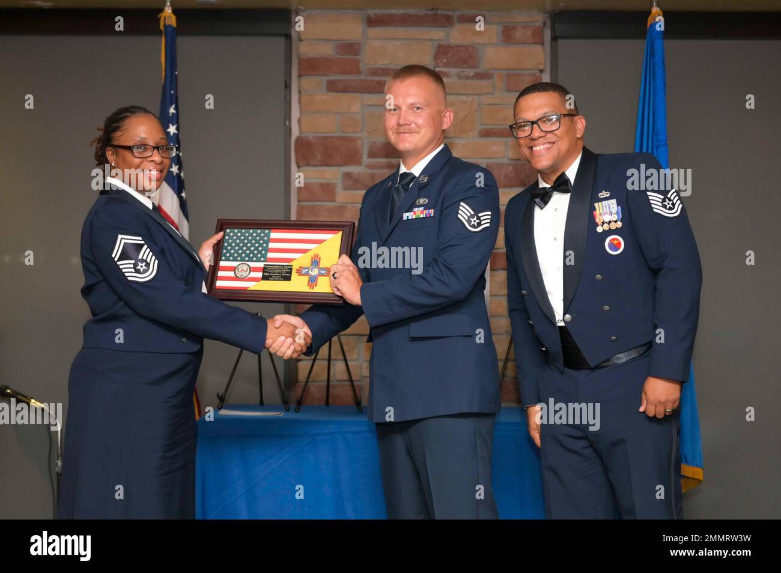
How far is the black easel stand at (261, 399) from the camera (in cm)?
324.8
